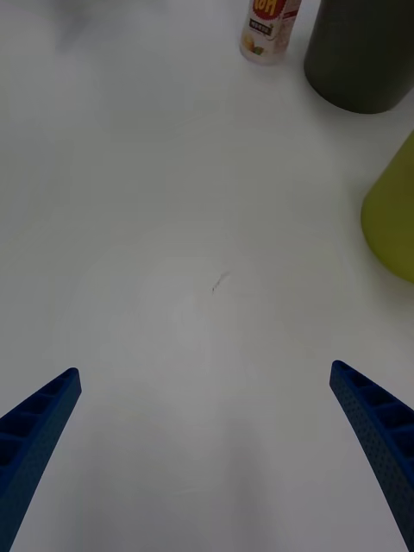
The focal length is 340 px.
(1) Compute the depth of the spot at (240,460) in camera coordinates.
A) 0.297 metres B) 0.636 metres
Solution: A
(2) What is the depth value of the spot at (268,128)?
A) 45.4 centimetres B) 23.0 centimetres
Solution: A
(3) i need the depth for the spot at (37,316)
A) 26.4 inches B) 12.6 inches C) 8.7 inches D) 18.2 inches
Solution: B
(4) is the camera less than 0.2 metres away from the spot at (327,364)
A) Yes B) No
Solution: B
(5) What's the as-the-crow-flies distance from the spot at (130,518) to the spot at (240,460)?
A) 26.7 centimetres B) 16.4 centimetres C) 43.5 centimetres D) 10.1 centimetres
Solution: D
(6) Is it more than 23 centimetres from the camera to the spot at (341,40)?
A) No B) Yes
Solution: B
